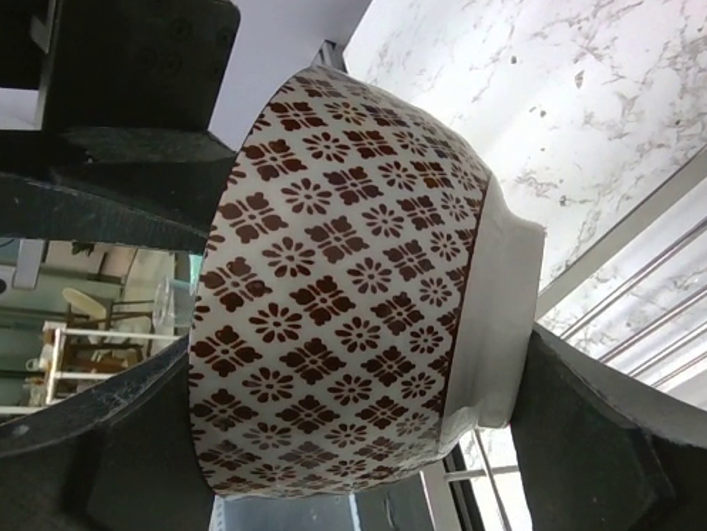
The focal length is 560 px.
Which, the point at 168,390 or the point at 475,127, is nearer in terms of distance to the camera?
the point at 168,390

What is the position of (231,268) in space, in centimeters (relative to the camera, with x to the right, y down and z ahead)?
(-2.2, 0.0, 10.1)

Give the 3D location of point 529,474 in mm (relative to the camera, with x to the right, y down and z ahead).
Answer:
(39, 46, 122)

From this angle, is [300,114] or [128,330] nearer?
[300,114]

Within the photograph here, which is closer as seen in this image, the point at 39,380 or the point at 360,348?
the point at 360,348

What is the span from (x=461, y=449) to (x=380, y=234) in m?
0.335

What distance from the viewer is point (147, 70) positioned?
149 mm

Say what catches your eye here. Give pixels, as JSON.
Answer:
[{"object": "brown mesh-patterned bowl", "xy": [350, 279]}]

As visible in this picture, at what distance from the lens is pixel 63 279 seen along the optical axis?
4.613 metres

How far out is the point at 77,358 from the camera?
164.89 inches

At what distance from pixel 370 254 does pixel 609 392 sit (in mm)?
48

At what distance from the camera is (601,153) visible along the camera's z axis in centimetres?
33.6

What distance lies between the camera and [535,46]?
39.9cm

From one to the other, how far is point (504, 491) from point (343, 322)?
1.016ft

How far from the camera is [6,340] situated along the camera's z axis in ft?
13.665

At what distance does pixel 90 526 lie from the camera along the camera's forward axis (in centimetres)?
7.4

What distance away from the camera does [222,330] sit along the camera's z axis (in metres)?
0.102

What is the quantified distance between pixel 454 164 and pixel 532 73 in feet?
1.046
